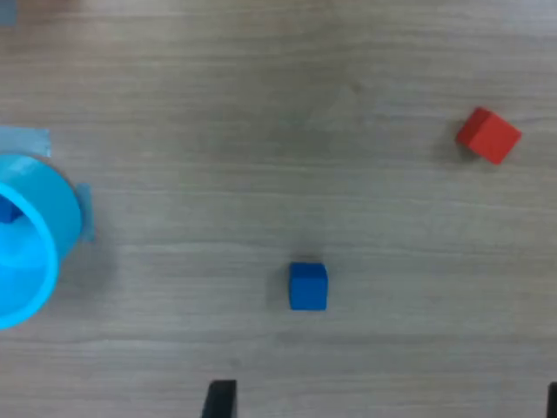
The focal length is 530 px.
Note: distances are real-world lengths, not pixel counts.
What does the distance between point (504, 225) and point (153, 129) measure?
257mm

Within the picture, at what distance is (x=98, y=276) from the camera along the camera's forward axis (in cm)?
39.0

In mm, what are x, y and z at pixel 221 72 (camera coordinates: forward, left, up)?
(344, 36, 89)

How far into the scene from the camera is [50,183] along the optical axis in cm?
33.8

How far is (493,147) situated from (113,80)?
0.246 meters

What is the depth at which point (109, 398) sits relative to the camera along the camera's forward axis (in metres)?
0.426

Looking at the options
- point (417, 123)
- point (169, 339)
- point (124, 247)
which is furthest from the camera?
point (169, 339)

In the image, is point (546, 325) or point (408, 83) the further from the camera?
point (546, 325)

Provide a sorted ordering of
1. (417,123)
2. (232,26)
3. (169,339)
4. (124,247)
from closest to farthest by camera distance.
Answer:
(232,26) → (417,123) → (124,247) → (169,339)

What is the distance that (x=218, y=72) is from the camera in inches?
13.55

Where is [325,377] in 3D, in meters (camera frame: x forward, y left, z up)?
(0.426, -0.039, -0.133)

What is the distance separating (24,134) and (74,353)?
17.0 cm

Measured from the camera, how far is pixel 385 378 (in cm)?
42.9

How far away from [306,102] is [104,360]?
0.250 m

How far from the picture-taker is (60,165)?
0.361 m

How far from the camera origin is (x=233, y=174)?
367 millimetres

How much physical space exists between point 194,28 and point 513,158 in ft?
0.758

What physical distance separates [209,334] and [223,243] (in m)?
0.077

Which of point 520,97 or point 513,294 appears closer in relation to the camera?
point 520,97

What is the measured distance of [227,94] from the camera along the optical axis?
34.9 cm

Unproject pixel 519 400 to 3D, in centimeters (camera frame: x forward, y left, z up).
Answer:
(44.0, -19.8, -15.5)

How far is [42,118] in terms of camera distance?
35.1 centimetres

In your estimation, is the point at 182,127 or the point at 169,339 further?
the point at 169,339
